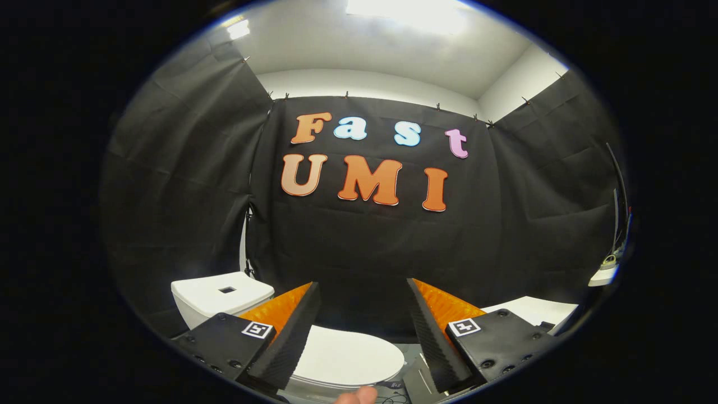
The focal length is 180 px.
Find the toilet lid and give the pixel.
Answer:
(348, 356)

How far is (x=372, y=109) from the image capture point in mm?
1306

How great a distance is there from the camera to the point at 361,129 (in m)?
1.277

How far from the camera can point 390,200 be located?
1.199 meters

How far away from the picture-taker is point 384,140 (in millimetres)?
1253

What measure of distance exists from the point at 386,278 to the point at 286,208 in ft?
3.063

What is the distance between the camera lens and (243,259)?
1.284 metres

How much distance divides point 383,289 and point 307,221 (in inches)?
31.34

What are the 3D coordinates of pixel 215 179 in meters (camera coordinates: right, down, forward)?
(-1.007, -0.198, 0.890)

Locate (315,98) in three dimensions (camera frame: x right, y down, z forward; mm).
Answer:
(-455, -1139, 1358)

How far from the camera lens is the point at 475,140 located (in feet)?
4.036

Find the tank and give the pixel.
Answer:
(222, 294)

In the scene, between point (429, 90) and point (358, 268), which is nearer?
point (358, 268)

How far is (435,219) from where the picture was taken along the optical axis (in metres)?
1.176

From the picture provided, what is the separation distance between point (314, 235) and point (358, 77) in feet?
7.261

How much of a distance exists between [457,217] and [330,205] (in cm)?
90.4

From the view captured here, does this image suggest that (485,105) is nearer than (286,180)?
No

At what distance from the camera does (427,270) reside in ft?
3.777
